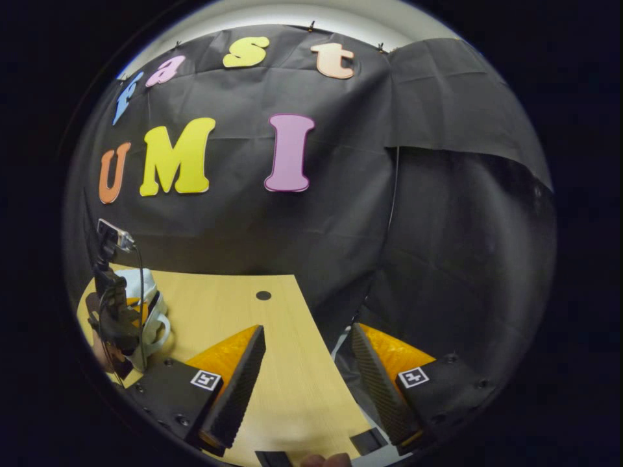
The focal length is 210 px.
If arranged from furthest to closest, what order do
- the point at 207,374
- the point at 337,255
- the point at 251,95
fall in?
the point at 337,255 → the point at 251,95 → the point at 207,374

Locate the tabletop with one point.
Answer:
[282,389]

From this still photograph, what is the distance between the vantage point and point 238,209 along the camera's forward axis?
0.748 metres

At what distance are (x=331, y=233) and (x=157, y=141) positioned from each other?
836 millimetres

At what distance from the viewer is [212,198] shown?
71.1 cm

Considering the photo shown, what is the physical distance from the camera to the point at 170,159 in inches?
24.38

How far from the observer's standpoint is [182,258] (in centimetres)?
73.7

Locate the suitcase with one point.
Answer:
(143, 282)

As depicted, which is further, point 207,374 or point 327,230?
point 327,230

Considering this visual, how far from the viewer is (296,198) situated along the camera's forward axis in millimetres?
797

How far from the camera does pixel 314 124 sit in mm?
718

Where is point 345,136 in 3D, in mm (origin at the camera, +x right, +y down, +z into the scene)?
(140, -452, 784)

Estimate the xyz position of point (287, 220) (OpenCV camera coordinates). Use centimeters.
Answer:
(-9.2, -6.0, 81.2)

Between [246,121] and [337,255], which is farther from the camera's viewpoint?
[337,255]

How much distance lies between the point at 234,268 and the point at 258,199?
327 millimetres

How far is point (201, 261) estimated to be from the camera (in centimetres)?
76.5

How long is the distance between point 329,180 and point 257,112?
0.414 m

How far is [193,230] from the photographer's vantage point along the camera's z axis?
0.720m

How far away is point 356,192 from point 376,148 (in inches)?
9.74
